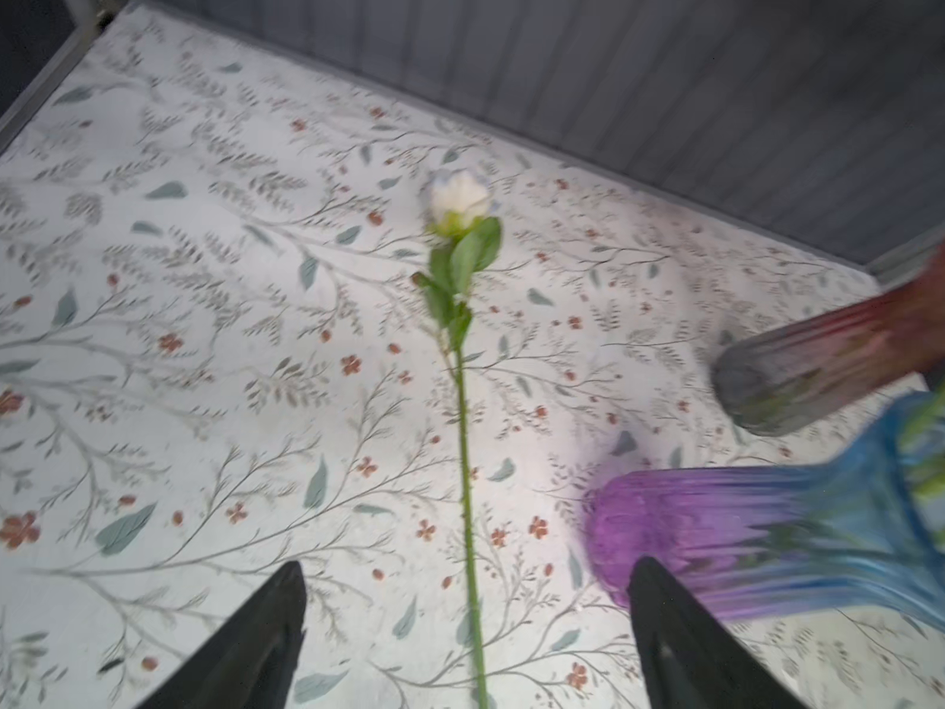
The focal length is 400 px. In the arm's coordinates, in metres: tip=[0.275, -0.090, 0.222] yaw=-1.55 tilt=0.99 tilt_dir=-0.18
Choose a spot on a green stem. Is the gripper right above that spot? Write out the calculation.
Green stem: pixel (465, 467)
Spot straight below the gripper: (370, 584)
Offset right in the picture ≈ 0.067 m
Offset up in the picture ≈ 0.078 m
Picture right, in the arm's axes = (cos(yaw), sin(yaw)) = (cos(-1.55), sin(-1.55)) = (0.021, -1.000)
Picture up, in the arm's axes = (-sin(yaw), cos(yaw)) = (1.000, 0.021)
Move = offset right × picture right + offset up × picture up = 0.067 × (0.021, -1.000) + 0.078 × (1.000, 0.021) = (0.079, -0.065) m
Goal = tip + move = (0.275, -0.090) + (0.079, -0.065) = (0.354, -0.155) m
Length of the move = √(0.079² + (-0.065)²) = 0.102 m
Lined up (within 0.02 m)? 0.102 ≥ 0.02, so no
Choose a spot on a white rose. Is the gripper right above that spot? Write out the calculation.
White rose: pixel (457, 193)
Spot straight below the gripper: (370, 584)
Offset right in the picture ≈ 0.041 m
Offset up in the picture ≈ 0.301 m
Picture right, in the arm's axes = (cos(yaw), sin(yaw)) = (cos(-1.55), sin(-1.55)) = (0.021, -1.000)
Picture up, in the arm's axes = (-sin(yaw), cos(yaw)) = (1.000, 0.021)
Move = offset right × picture right + offset up × picture up = 0.041 × (0.021, -1.000) + 0.301 × (1.000, 0.021) = (0.302, -0.035) m
Goal = tip + move = (0.275, -0.090) + (0.302, -0.035) = (0.577, -0.125) m
Length of the move = √(0.302² + (-0.035)²) = 0.304 m
Lined up (within 0.02 m)? 0.304 ≥ 0.02, so no
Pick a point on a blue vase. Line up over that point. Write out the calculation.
Blue vase: pixel (773, 539)
Spot straight below the gripper: (370, 584)
Offset right in the picture ≈ 0.187 m
Offset up in the picture ≈ 0.018 m
Picture right, in the arm's axes = (cos(yaw), sin(yaw)) = (cos(-1.55), sin(-1.55)) = (0.021, -1.000)
Picture up, in the arm's axes = (-sin(yaw), cos(yaw)) = (1.000, 0.021)
Move = offset right × picture right + offset up × picture up = 0.187 × (0.021, -1.000) + 0.018 × (1.000, 0.021) = (0.022, -0.187) m
Goal = tip + move = (0.275, -0.090) + (0.022, -0.187) = (0.297, -0.277) m
Length of the move = √(0.022² + (-0.187)²) = 0.188 m
Lined up before moving (within 0.02 m)? 0.188 ≥ 0.02, so no
